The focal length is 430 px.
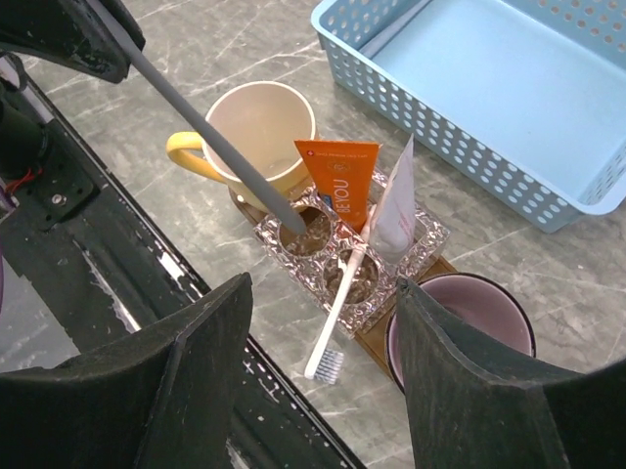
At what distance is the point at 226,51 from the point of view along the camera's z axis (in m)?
0.48

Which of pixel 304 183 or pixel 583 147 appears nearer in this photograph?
pixel 304 183

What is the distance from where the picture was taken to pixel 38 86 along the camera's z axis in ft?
1.68

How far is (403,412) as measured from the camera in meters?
0.35

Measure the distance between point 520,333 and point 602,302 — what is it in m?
0.15

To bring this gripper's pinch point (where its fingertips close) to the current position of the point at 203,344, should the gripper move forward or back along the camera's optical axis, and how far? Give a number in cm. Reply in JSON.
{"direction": "back", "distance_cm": 5.1}

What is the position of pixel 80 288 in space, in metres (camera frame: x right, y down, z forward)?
(-0.224, 0.052, 0.421)

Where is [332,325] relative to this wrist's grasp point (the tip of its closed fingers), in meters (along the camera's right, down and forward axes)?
(0.009, 0.036, 0.102)

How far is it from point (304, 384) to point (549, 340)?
211 millimetres

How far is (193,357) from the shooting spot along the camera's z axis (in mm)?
92

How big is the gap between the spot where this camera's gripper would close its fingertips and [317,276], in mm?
137

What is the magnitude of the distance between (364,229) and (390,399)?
0.15 meters

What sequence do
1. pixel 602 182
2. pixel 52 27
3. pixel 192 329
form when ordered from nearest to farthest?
pixel 192 329, pixel 52 27, pixel 602 182

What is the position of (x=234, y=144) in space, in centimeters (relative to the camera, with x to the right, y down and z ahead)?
(-6.1, -7.1, 33.7)

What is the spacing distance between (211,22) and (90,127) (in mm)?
182

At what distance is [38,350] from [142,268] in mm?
120

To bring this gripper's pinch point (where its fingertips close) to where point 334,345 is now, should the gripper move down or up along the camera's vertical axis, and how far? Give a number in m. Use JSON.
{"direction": "down", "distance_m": 0.079}

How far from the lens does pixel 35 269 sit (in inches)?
17.14

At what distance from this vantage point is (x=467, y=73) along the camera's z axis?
1.400 ft

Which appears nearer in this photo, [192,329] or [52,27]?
[192,329]

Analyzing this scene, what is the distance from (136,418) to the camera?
6.7cm

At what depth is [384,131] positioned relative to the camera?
0.42 meters

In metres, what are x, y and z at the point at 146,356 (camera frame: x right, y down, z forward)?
(-0.030, 0.022, 0.079)

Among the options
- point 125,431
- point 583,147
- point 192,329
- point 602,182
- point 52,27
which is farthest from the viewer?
point 583,147

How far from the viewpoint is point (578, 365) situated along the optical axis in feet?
1.10

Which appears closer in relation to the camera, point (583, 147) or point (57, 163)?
point (583, 147)

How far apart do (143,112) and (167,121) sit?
3.3 cm
